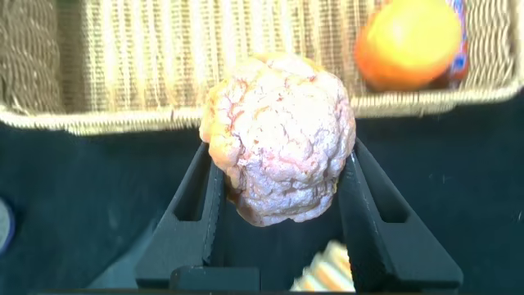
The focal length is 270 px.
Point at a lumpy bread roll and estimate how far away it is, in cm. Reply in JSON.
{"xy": [277, 126], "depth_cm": 7.7}
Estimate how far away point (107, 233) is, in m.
0.26
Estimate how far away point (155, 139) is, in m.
0.26
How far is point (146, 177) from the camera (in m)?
0.26
